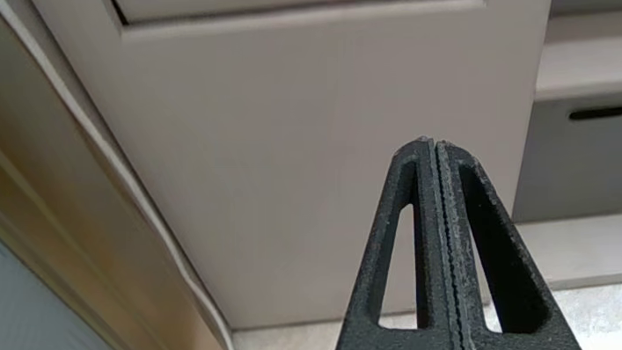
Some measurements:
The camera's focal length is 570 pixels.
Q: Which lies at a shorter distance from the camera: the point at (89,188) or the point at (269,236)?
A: The point at (89,188).
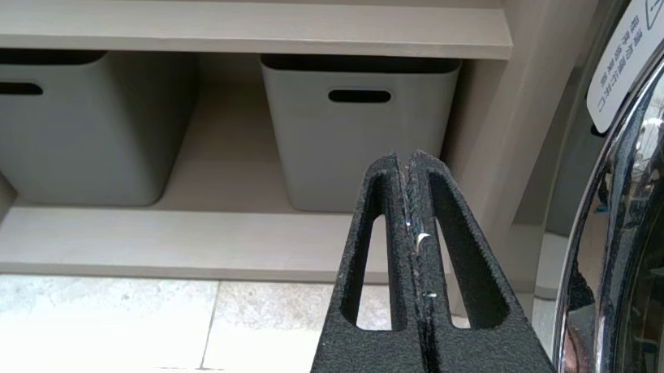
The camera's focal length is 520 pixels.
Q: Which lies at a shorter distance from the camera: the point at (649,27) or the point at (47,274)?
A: The point at (649,27).
